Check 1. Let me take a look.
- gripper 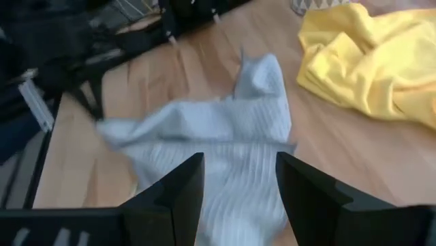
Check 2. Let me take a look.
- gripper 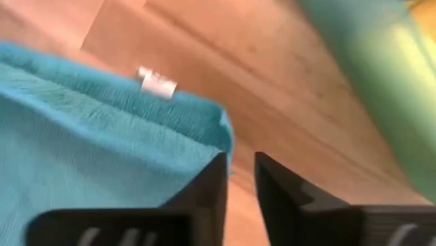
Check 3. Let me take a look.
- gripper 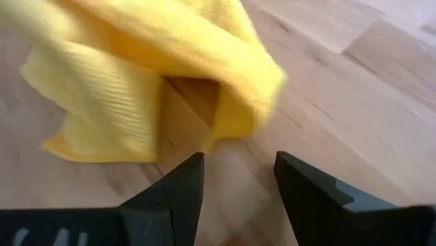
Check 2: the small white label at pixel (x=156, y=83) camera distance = 14 cm.
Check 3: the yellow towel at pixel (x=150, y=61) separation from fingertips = 7 cm.
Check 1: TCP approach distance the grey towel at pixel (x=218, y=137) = 18 cm.
